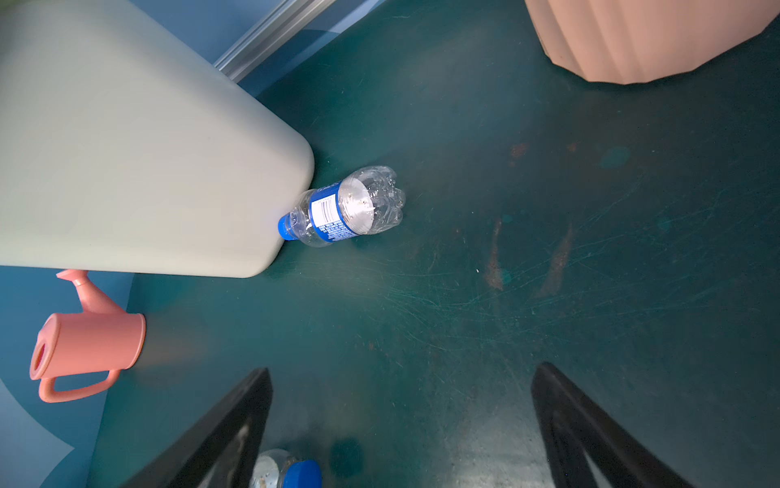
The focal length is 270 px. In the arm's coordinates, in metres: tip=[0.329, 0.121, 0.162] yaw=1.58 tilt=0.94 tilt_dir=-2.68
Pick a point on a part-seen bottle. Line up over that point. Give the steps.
Part-seen bottle: at (302, 473)
Going straight down, the gripper lands at: (488, 350)
Offset right in the picture ≈ -0.156 m
Offset up in the picture ≈ -0.091 m
Picture right, in the arm's axes = (cos(yaw), sin(yaw)) = (cos(1.58), sin(1.58)) = (-0.009, 1.000)
Picture up, in the arm's axes = (-sin(yaw), cos(yaw)) = (-1.000, -0.009)
Move = offset right × picture right + offset up × picture up = -0.156 × (-0.009, 1.000) + (-0.091) × (-1.000, -0.009) = (0.092, -0.155) m
Goal = tip + move = (0.329, 0.121) + (0.092, -0.155) = (0.421, -0.034) m
Distance to move = √(0.092² + (-0.155)²) = 0.180 m
Lined up before moving (within 0.02 m)? 0.180 ≥ 0.02, so no
